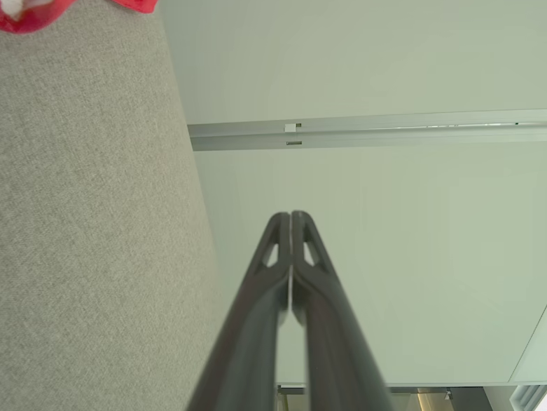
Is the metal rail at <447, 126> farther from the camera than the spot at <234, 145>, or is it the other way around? spot at <234, 145>
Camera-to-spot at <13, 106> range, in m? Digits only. 0.17
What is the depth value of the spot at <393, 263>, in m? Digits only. 0.86
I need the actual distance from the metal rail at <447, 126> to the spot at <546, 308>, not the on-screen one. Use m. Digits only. 0.65
